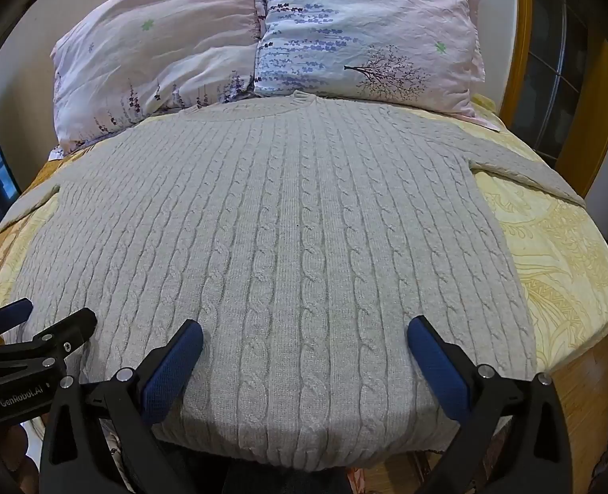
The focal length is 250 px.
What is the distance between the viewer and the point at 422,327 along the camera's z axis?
90mm

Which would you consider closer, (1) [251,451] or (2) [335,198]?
(1) [251,451]

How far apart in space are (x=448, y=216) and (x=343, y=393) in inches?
5.33

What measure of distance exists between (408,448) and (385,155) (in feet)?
0.73

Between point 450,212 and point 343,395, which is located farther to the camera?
point 450,212

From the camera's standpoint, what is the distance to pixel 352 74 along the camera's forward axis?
312 millimetres

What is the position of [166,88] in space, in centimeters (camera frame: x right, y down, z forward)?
(-24.2, -28.1, 31.6)

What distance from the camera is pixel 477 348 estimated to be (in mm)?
89

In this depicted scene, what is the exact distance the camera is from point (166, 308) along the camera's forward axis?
111mm

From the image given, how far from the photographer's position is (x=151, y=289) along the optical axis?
11.8 cm

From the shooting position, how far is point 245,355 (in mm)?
97

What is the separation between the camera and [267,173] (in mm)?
189

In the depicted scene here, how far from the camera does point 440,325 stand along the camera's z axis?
0.329ft

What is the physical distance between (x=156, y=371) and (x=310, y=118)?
294mm

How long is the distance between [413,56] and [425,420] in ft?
1.47

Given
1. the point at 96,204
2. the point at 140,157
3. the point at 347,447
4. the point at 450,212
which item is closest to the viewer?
the point at 347,447

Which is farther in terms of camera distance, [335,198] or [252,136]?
[252,136]

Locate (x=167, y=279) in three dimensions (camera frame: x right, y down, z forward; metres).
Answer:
(-0.077, 0.018, 0.123)

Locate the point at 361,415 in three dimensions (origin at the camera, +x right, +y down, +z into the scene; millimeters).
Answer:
(23, 66, 79)

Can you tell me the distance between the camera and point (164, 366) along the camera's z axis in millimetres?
69

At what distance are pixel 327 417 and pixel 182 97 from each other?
473 mm

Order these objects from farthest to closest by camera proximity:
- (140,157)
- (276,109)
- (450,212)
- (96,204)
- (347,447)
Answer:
(276,109) > (140,157) > (96,204) > (450,212) > (347,447)

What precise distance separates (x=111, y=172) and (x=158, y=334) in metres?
0.24
